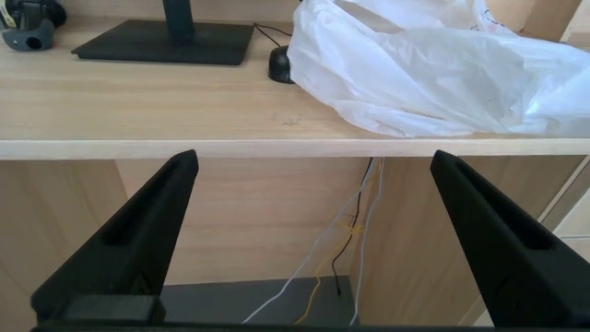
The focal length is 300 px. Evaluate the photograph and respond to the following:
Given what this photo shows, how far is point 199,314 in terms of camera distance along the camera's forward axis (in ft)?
3.478

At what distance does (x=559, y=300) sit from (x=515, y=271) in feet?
0.045

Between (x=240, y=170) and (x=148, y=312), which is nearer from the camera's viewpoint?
(x=148, y=312)

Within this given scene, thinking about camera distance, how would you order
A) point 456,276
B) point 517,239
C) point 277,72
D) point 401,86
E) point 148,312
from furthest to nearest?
point 456,276, point 277,72, point 401,86, point 517,239, point 148,312

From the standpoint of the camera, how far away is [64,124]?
0.281 m

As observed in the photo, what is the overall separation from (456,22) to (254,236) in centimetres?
82.3

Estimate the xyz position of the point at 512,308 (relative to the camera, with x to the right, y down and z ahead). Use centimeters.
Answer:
(6.1, 3.7, 8.1)

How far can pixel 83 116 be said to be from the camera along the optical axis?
0.960 ft

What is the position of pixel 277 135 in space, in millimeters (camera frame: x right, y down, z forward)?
(-13, -36, 276)

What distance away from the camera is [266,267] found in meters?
1.125

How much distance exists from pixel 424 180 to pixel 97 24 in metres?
0.696

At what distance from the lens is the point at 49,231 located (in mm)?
559

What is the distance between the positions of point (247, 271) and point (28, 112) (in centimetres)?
94.0

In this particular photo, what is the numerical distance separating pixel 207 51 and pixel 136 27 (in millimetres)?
163

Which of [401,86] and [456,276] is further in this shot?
[456,276]

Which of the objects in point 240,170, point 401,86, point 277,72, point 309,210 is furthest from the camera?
point 309,210

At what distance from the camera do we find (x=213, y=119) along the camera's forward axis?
29.5 cm

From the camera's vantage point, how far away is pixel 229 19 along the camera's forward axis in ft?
2.043

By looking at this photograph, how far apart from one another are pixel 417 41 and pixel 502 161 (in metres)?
0.298

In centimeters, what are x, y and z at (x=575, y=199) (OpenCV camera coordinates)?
(34.6, 3.1, 35.6)

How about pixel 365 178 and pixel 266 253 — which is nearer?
pixel 365 178

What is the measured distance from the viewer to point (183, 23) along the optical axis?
0.468 meters

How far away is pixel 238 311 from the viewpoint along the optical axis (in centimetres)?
106.8
